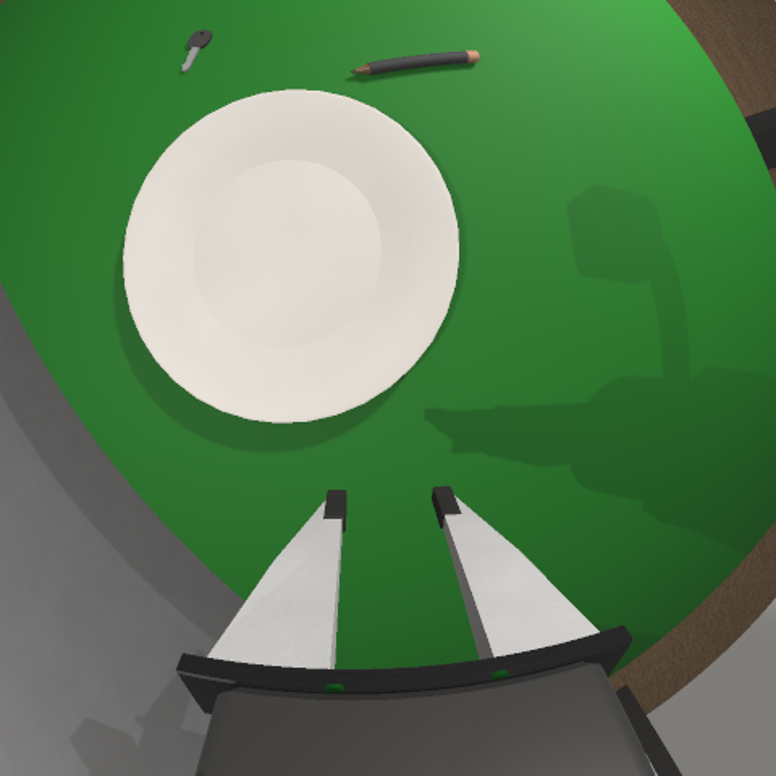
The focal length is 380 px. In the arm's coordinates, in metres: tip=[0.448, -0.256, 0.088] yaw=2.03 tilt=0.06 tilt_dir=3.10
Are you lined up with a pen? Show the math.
Pen: pixel (419, 62)
Spot straight below the gripper: (372, 407)
Offset right in the image ≈ 0.040 m
Offset up in the image ≈ 0.264 m
Image right, in the arm's axes = (cos(yaw), sin(yaw)) = (cos(2.03), sin(2.03)) = (-0.443, 0.896)
Image up, in the arm's axes = (-sin(yaw), cos(yaw)) = (-0.896, -0.443)
Move = offset right × image right + offset up × image up = 0.040 × (-0.443, 0.896) + 0.264 × (-0.896, -0.443) = (-0.254, -0.081) m
Target = tip + move = (0.448, -0.256) + (-0.254, -0.081) = (0.194, -0.337) m
Length of the move = √((-0.254)² + (-0.081)²) = 0.267 m
Lined up (within 0.02 m)? 0.267 ≥ 0.02, so no
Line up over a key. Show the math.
Key: pixel (196, 46)
Spot straight below the gripper: (372, 407)
Offset right in the image ≈ -0.136 m
Offset up in the image ≈ 0.304 m
Image right, in the arm's axes = (cos(yaw), sin(yaw)) = (cos(2.03), sin(2.03)) = (-0.443, 0.896)
Image up, in the arm's axes = (-sin(yaw), cos(yaw)) = (-0.896, -0.443)
Move = offset right × image right + offset up × image up = -0.136 × (-0.443, 0.896) + 0.304 × (-0.896, -0.443) = (-0.212, -0.257) m
Target = tip + move = (0.448, -0.256) + (-0.212, -0.257) = (0.236, -0.513) m
Length of the move = √((-0.212)² + (-0.257)²) = 0.333 m
Lined up already (within 0.02 m)? 0.333 ≥ 0.02, so no
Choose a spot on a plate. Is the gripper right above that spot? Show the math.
Plate: pixel (291, 256)
Spot straight below the gripper: (372, 407)
Offset right in the image ≈ -0.053 m
Offset up in the image ≈ 0.110 m
Image right, in the arm's axes = (cos(yaw), sin(yaw)) = (cos(2.03), sin(2.03)) = (-0.443, 0.896)
Image up, in the arm's axes = (-sin(yaw), cos(yaw)) = (-0.896, -0.443)
Move = offset right × image right + offset up × image up = -0.053 × (-0.443, 0.896) + 0.110 × (-0.896, -0.443) = (-0.075, -0.096) m
Target = tip + move = (0.448, -0.256) + (-0.075, -0.096) = (0.373, -0.352) m
Length of the move = √((-0.075)² + (-0.096)²) = 0.122 m
Lined up (within 0.02 m)? 0.122 ≥ 0.02, so no
